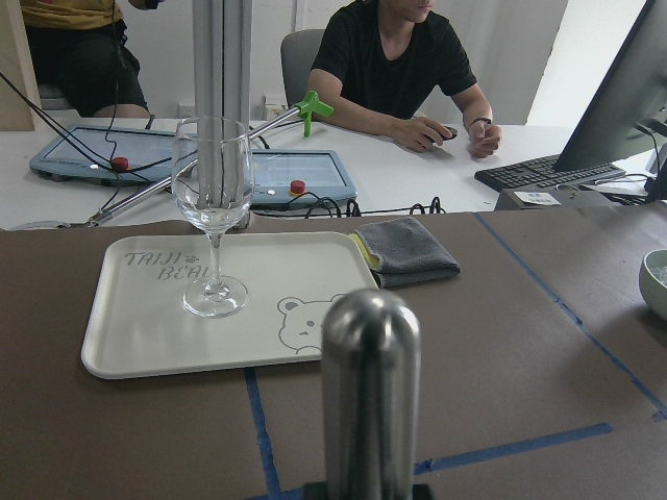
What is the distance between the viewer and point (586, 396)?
0.484m

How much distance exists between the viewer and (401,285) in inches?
23.62

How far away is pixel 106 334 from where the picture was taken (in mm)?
473

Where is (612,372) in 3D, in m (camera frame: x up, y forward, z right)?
(-0.128, 0.517, 0.297)

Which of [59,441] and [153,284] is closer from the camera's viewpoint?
[59,441]

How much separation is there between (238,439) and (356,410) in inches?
13.11

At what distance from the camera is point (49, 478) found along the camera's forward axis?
352mm

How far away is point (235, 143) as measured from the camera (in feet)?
1.393

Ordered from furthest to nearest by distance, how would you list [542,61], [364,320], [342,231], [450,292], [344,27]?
1. [542,61]
2. [344,27]
3. [342,231]
4. [450,292]
5. [364,320]

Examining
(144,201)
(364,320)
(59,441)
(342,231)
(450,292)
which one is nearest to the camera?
(364,320)

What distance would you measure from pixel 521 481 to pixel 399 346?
0.372m

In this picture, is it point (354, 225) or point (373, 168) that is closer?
point (354, 225)

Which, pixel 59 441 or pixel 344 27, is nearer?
pixel 59 441

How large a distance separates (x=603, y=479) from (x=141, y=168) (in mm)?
883

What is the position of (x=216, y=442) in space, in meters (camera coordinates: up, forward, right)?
(-0.154, 0.394, -0.096)

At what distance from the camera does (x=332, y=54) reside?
1390 millimetres

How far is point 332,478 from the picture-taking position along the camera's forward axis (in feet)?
0.361

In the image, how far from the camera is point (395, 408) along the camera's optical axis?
10.0cm

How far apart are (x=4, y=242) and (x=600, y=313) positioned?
0.730m

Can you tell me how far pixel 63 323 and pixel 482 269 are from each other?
0.501 metres

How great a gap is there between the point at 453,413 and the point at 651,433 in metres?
0.191

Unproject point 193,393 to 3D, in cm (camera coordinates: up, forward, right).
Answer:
(-12.5, 43.0, -12.5)

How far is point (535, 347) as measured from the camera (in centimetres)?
53.5
